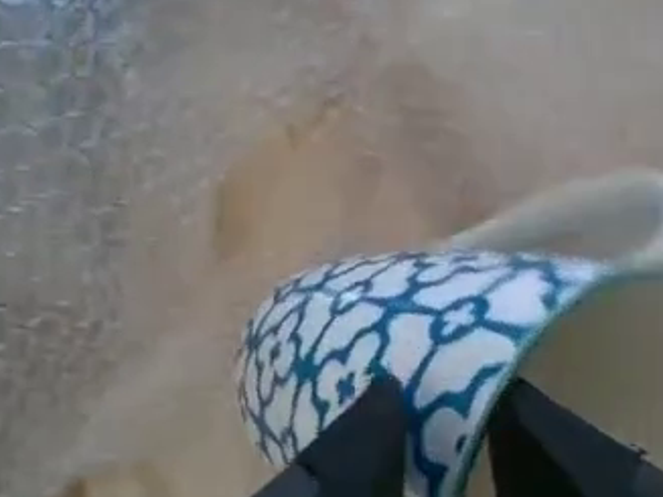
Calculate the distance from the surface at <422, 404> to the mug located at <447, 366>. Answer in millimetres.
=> 6 mm
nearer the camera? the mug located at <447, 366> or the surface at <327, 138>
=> The mug located at <447, 366>
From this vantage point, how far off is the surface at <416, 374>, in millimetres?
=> 93 mm
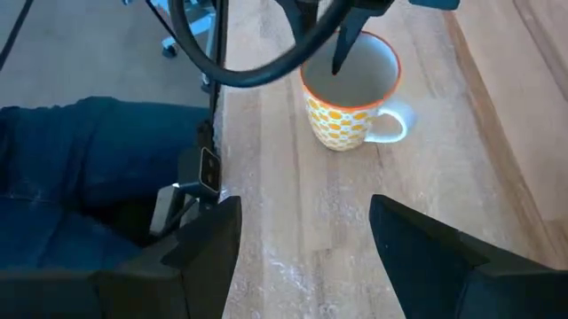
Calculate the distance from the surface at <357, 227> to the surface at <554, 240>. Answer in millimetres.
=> 169 mm
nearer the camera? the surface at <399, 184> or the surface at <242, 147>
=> The surface at <399, 184>
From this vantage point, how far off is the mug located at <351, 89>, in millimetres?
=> 264 mm
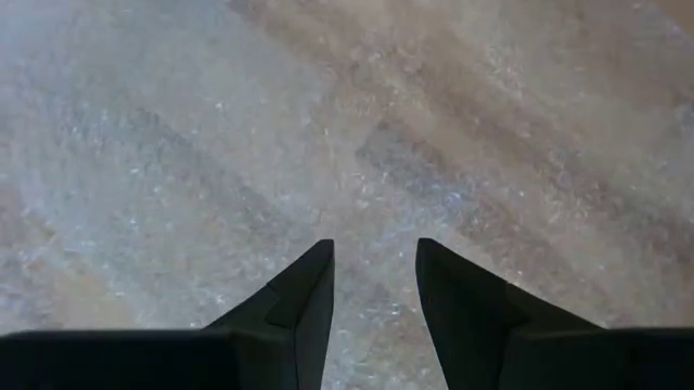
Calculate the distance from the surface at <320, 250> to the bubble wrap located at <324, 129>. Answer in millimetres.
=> 91 mm
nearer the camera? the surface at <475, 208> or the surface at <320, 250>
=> The surface at <320, 250>
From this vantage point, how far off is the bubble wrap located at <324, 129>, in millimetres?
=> 171 mm
